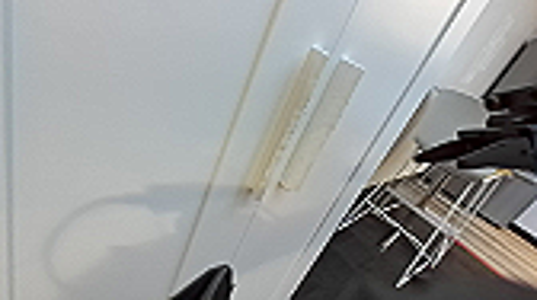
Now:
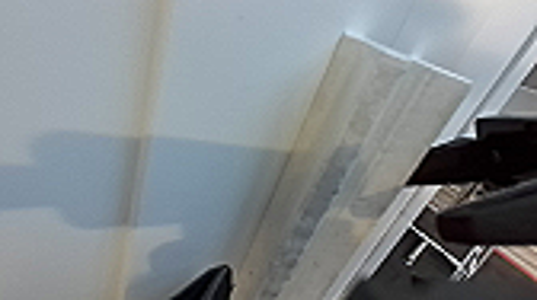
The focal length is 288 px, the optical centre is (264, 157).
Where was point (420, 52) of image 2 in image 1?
[348, 56]
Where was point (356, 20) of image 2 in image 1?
[317, 42]
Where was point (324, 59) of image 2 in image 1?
[305, 55]
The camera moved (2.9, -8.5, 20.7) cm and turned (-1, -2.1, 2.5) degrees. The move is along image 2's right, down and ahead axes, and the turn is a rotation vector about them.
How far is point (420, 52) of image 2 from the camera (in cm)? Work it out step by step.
In image 1: (348, 56)
Lens distortion: small
With the camera's turn undone = (348, 56) rotated by (1, 2.1, -2.5) degrees = (355, 45)
Parallax in x = 355 − 420 = -65 px
Pixels from centre = 355 − 264 = 91 px
Depth = (focal length × move right − pixels from centre × move ahead) / parallax = (288 × 2.9 − 91 × 20.7) / (-65) = (835.2 − 1883.7) / (-65) = -1048.5 / (-65) = 16.1 cm
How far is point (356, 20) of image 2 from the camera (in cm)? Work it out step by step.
In image 1: (317, 42)
Lens distortion: small
With the camera's turn undone = (317, 42) rotated by (1, 2.1, -2.5) degrees = (323, 33)
Parallax in x = 323 − 356 = -33 px
Pixels from centre = 323 − 264 = 59 px
Depth = (focal length × move right − pixels from centre × move ahead) / parallax = (288 × 2.9 − 59 × 20.7) / (-33) = (835.2 − 1221.3) / (-33) = -386.1 / (-33) = 11.7 cm
